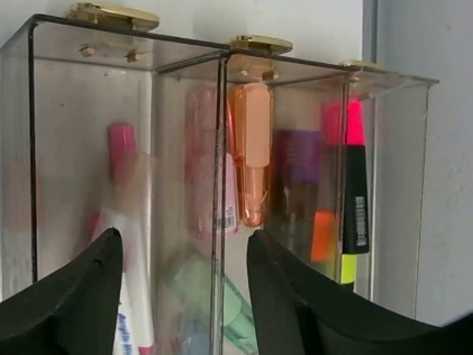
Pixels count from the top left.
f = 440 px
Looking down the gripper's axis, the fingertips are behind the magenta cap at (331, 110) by one hundred twenty-five millimetres.
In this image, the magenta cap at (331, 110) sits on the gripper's right.
